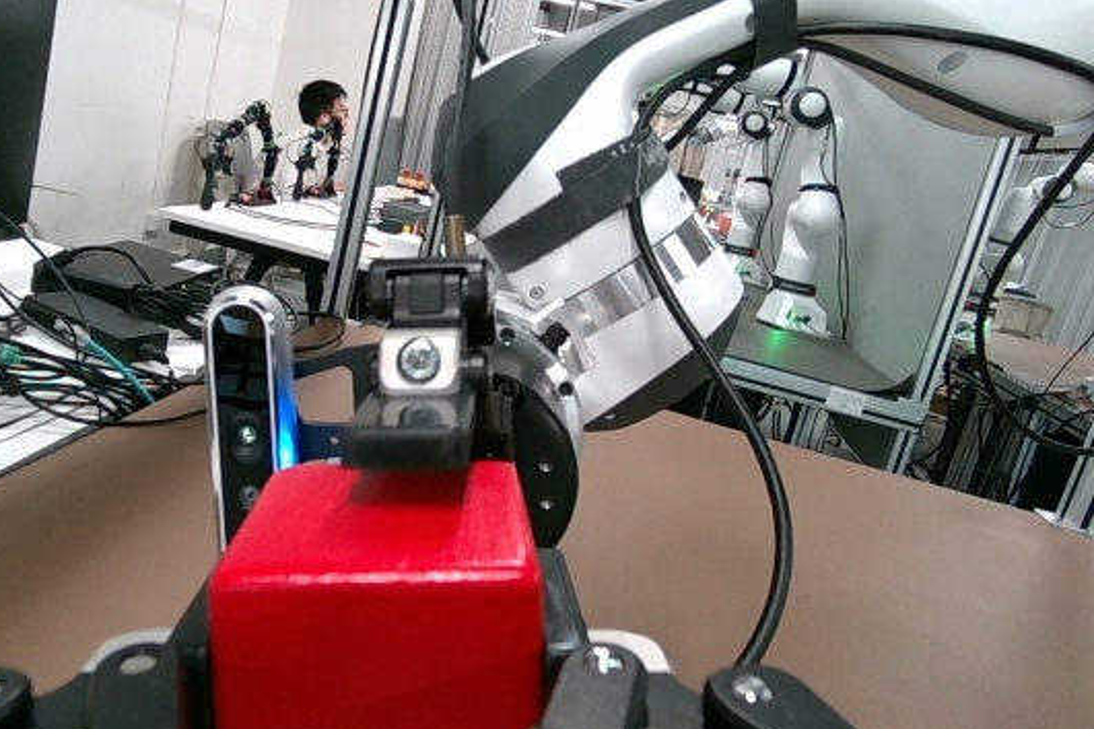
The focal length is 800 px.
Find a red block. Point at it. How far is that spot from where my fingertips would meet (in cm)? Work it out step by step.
Where the fingertips would meet: at (391, 590), depth ≈ 16.4 cm
Red block: at (378, 598), depth ≈ 10.6 cm
Ahead = object depth - fingertip depth = 10.6 - 16.4 = -5.8 cm
Right of the fingertips ≈ 0.2 cm
Down from the fingertips ≈ -2.1 cm
Distance = sqrt(ahead^2 + right^2 + down^2) = sqrt((-5.8)^2 + 0.2^2 + (-2.1)^2) = 6.2 cm
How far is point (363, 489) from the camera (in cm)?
13.6
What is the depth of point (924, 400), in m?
1.85
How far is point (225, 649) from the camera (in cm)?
10.8
